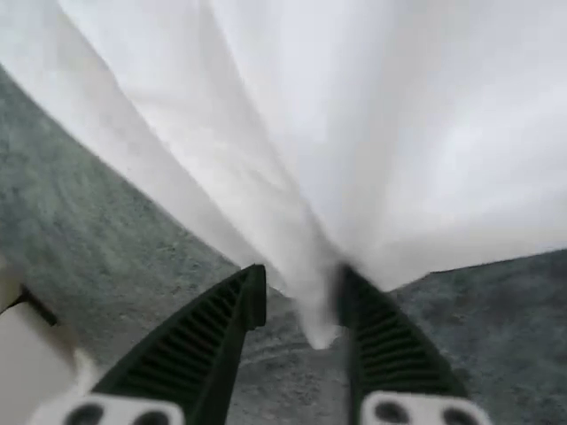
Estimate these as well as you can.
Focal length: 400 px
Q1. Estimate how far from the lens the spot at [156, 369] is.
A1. 8.6 cm

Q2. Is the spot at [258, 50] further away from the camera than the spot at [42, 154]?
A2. no

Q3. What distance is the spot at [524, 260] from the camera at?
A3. 11.3 cm

